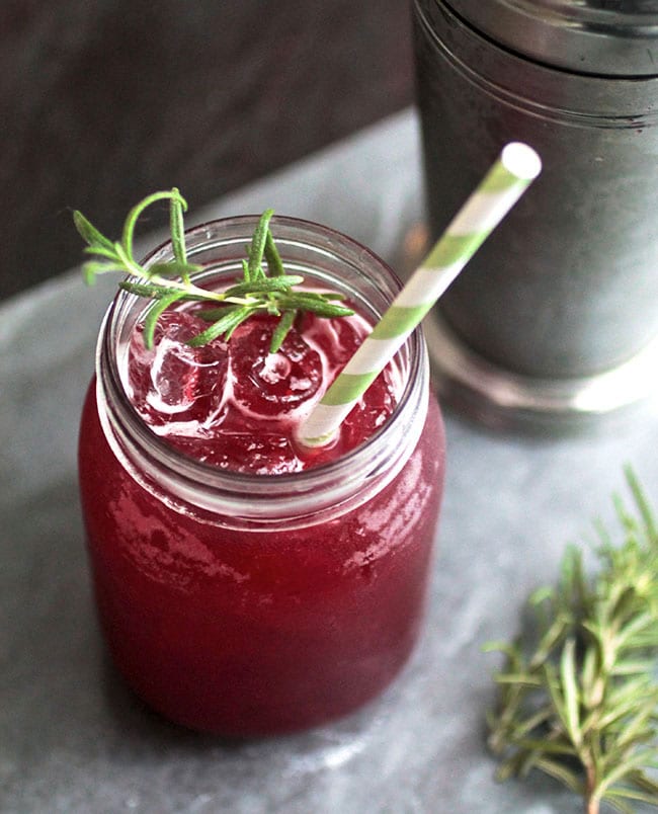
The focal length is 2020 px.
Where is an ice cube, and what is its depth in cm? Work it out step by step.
Pixel: (177, 375)
Edges: (173, 311), (181, 433)
Apparent size = √((181 - 173)² + (433 - 311)²) = 122 px
Physical size ≈ 2.8 cm
Depth = focal length · physical size / apparent size = 2020 · 2.8 / 122 = 46.4 cm
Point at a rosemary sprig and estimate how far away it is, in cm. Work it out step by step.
Pixel: (184, 287)
Edges: (81, 236), (352, 313)
Apparent size = √((352 - 81)² + (313 - 236)²) = 282 px
Physical size ≈ 6.2 cm
Depth = focal length · physical size / apparent size = 2020 · 6.2 / 282 = 44.4 cm
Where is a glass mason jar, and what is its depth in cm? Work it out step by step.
Pixel: (261, 541)
Edges: (245, 735), (285, 221)
Apparent size = √((285 - 245)² + (735 - 221)²) = 516 px
Physical size ≈ 11.7 cm
Depth = focal length · physical size / apparent size = 2020 · 11.7 / 516 = 45.8 cm
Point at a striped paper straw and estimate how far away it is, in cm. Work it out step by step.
Pixel: (425, 288)
Edges: (307, 445), (531, 148)
Apparent size = √((531 - 307)² + (445 - 148)²) = 372 px
Physical size ≈ 7.4 cm
Depth = focal length · physical size / apparent size = 2020 · 7.4 / 372 = 40.2 cm
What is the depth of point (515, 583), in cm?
54.2
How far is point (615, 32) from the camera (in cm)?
43.7
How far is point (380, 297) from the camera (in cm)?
46.5
